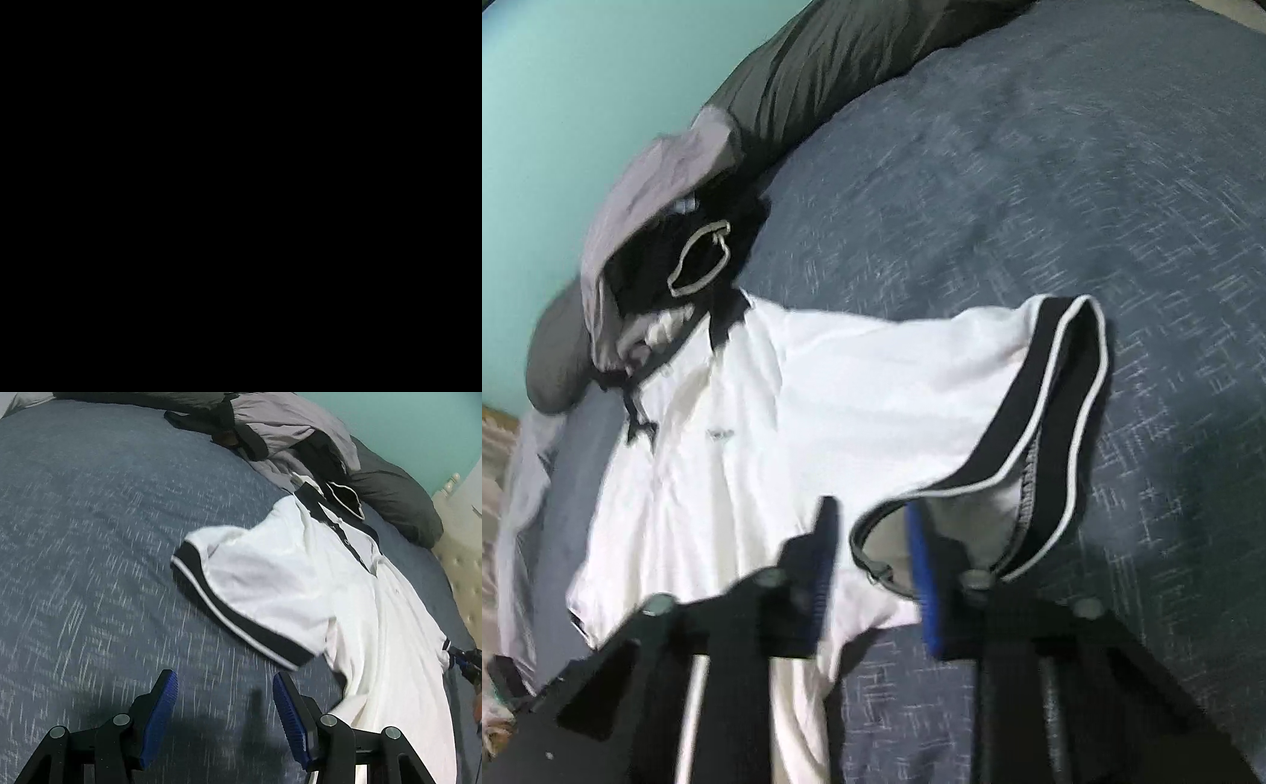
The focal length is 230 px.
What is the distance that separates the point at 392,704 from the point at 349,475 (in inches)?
28.18

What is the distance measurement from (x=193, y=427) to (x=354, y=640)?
1.880 ft

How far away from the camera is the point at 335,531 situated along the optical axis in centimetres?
38.1

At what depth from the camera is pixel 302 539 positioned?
0.905 feet

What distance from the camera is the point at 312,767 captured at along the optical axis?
5.8cm

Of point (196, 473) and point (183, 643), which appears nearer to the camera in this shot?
point (183, 643)

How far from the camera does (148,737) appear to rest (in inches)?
2.41

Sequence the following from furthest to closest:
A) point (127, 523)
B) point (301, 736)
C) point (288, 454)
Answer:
1. point (288, 454)
2. point (127, 523)
3. point (301, 736)

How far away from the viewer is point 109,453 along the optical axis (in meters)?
0.259

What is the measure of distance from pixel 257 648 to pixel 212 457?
362mm

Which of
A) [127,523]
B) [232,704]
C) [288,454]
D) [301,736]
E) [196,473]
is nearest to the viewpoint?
[301,736]

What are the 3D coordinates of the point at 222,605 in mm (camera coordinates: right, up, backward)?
(-12, -12, -155)

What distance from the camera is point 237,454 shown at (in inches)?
17.27

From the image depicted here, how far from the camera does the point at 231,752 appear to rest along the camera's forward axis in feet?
0.361

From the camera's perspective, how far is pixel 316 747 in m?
0.062

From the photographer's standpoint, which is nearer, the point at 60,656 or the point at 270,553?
the point at 60,656

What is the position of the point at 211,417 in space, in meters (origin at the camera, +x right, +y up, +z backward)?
(-0.066, 0.453, -0.485)

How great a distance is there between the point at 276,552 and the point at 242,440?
0.333 metres

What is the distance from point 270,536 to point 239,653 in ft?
0.443

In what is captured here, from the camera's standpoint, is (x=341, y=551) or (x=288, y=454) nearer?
(x=341, y=551)

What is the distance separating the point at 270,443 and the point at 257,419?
0.099 metres

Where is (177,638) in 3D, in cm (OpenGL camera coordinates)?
(-4.0, -3.1, -13.9)

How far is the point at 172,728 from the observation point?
10.5 cm
